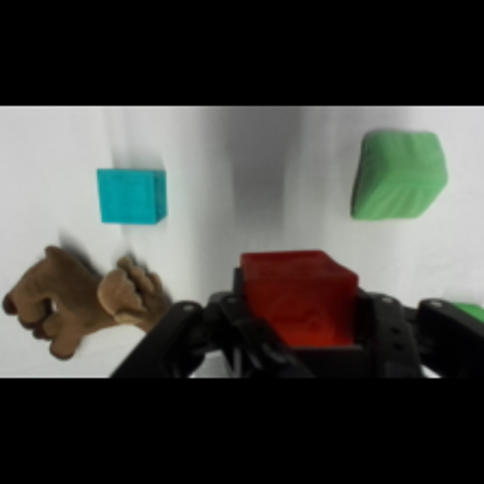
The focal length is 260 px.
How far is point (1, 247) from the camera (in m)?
0.33
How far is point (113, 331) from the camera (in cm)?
36.4
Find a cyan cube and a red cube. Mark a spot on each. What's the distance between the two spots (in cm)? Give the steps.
Cyan cube: pixel (132, 195), depth ~ 26.6 cm
Red cube: pixel (299, 297), depth ~ 12.6 cm
Difference in the image plane ~ 15.8 cm
Depth difference = 26.6 - 12.6 = 14.0 cm
Total distance = sqrt(difference in the image plane**2 + depth difference**2) = sqrt(15.8**2 + 14.0**2) = 21.1 cm
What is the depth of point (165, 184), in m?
0.31
